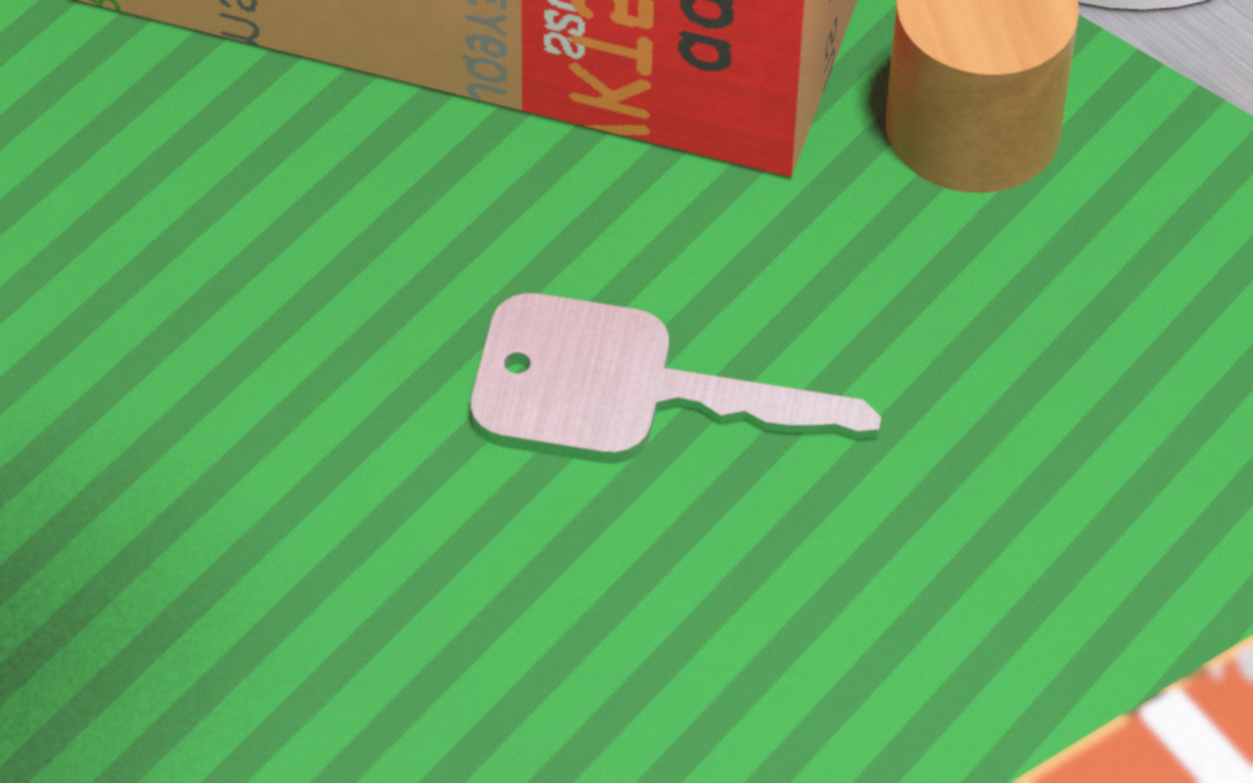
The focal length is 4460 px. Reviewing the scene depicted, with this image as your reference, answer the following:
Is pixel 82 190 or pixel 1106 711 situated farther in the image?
pixel 82 190

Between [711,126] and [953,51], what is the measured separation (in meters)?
0.04

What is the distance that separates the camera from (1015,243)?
0.68 metres

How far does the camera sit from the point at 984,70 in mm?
662

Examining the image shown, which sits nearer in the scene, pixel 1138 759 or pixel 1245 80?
pixel 1138 759

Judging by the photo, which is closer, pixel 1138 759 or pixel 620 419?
pixel 1138 759

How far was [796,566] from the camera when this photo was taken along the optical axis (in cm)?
64.1

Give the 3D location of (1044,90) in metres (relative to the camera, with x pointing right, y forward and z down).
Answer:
(0.063, 0.669, -0.045)

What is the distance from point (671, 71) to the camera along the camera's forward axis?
67.3 cm

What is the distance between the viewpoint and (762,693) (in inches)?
24.73

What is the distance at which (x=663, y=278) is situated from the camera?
0.67 metres

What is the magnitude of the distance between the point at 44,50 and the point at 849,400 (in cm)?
14.2

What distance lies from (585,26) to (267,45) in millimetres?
57

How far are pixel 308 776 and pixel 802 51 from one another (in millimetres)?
132

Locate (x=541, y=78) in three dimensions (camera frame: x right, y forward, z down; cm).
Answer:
(-1.3, 68.3, -4.8)

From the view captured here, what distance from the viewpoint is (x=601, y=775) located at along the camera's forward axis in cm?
62.0

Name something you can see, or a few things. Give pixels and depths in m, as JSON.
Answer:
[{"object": "cylinder", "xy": [979, 89], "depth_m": 0.664}]

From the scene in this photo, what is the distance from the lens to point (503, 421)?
0.65 metres
